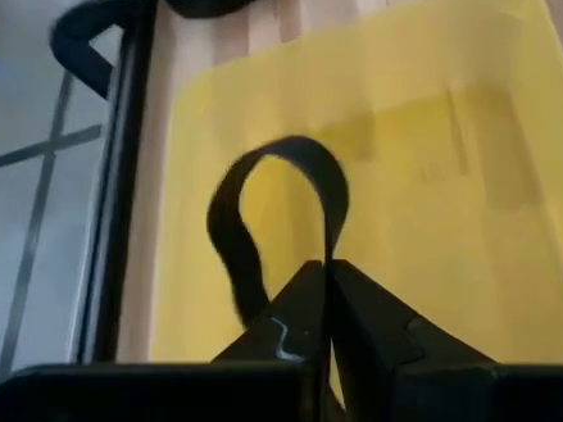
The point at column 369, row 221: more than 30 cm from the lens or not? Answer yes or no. no
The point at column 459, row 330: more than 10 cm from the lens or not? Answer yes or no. yes
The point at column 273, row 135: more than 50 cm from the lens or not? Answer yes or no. no
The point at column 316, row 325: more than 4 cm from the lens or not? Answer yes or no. yes
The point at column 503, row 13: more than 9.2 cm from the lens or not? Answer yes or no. yes
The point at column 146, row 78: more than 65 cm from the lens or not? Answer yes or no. no
